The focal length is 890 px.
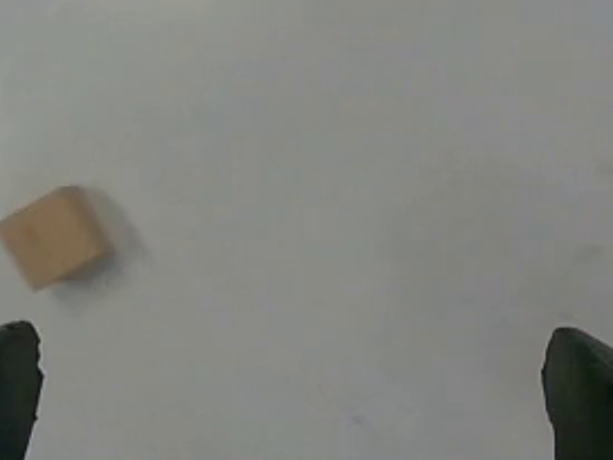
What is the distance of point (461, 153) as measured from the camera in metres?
0.368

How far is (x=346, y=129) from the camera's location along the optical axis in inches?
14.35

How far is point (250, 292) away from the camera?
1.209 feet

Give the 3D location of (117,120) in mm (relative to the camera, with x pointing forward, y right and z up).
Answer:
(359, -76, 44)

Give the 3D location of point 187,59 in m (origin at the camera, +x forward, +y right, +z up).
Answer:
(0.358, -0.048, 0.069)

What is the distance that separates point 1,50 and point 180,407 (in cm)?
16.3

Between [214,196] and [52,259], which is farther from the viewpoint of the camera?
[214,196]

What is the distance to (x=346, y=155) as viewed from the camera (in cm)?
36.5

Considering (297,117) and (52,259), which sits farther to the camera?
(297,117)

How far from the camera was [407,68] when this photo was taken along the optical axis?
36.4 cm

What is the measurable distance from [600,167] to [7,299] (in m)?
0.253

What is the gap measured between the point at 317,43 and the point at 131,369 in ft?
0.508

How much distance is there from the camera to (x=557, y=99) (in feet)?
1.208

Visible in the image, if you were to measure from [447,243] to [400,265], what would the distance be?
0.022 meters

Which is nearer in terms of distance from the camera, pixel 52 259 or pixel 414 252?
pixel 52 259

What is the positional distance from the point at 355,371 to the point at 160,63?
0.151m

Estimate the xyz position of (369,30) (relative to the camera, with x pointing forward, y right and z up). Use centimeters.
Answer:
(36.1, 2.6, 8.2)

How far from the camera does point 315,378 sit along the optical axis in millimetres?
374

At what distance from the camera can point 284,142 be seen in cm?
36.4

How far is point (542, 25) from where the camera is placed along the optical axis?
365mm

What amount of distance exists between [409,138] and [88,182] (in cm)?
13.3
